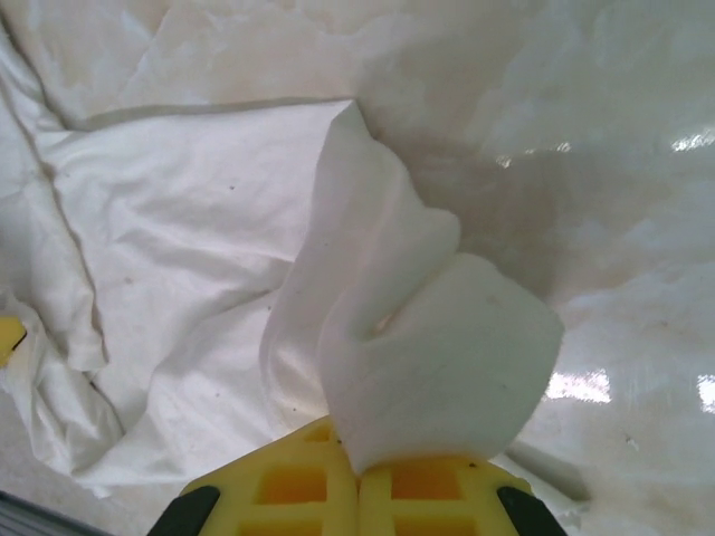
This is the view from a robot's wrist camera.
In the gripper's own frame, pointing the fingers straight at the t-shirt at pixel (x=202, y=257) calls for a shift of 9.7 centimetres to the left and 3.8 centimetres down.
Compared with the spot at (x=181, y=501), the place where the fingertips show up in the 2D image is higher.
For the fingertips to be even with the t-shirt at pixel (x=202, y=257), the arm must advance 18.3 centimetres.
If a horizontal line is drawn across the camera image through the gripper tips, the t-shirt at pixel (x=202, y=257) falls above it.
